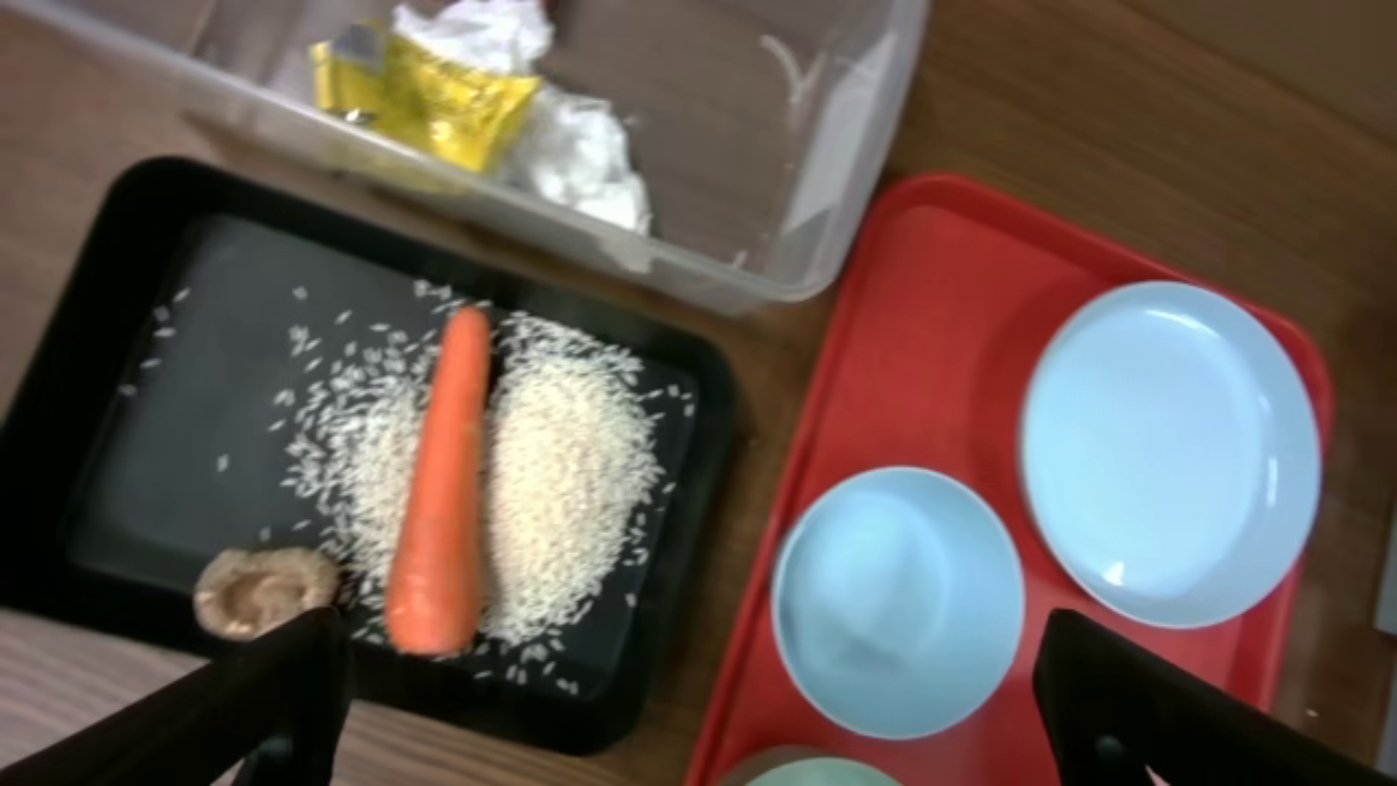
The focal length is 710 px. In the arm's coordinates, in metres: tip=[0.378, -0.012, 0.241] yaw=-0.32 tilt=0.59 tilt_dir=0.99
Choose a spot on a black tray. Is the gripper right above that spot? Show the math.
Black tray: at (123, 505)
Spot straight below the gripper: (604, 523)
Error right in the image ≈ -0.208 m
Error up in the image ≈ 0.006 m
Image right, in the arm's axes = (cos(yaw), sin(yaw)) = (cos(-0.32), sin(-0.32)) = (0.949, -0.315)
Image up, in the arm's axes = (-sin(yaw), cos(yaw)) = (0.315, 0.949)
Move = error right × image right + error up × image up = -0.208 × (0.949, -0.315) + 0.006 × (0.315, 0.949) = (-0.196, 0.071) m
Goal = tip + move = (0.378, -0.012) + (-0.196, 0.071) = (0.182, 0.059) m
Distance to move = √((-0.196)² + 0.071²) = 0.208 m
Lined up (within 0.02 m)? 0.208 ≥ 0.02, so no
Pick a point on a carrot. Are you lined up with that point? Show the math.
Carrot: at (433, 599)
Spot straight below the gripper: (604, 523)
Error right in the image ≈ -0.071 m
Error up in the image ≈ -0.029 m
Image right, in the arm's axes = (cos(yaw), sin(yaw)) = (cos(-0.32), sin(-0.32)) = (0.949, -0.315)
Image up, in the arm's axes = (-sin(yaw), cos(yaw)) = (0.315, 0.949)
Move = error right × image right + error up × image up = -0.071 × (0.949, -0.315) + (-0.029) × (0.315, 0.949) = (-0.077, -0.005) m
Goal = tip + move = (0.378, -0.012) + (-0.077, -0.005) = (0.301, -0.017) m
Distance to move = √((-0.077)² + (-0.005)²) = 0.077 m
Lined up (within 0.02 m)? 0.077 ≥ 0.02, so no
